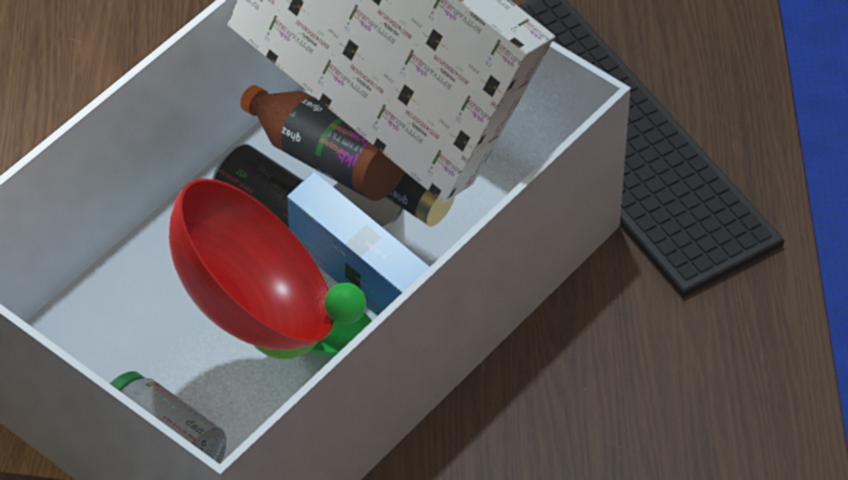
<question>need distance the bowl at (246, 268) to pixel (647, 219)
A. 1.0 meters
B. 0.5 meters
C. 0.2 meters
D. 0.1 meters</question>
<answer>B.</answer>
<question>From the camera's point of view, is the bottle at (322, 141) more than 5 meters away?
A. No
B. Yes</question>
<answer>A.</answer>
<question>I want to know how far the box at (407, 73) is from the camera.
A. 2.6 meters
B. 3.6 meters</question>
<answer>A.</answer>
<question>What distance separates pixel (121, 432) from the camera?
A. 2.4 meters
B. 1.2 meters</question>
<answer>A.</answer>
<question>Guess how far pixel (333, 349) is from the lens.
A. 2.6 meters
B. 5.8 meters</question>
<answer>A.</answer>
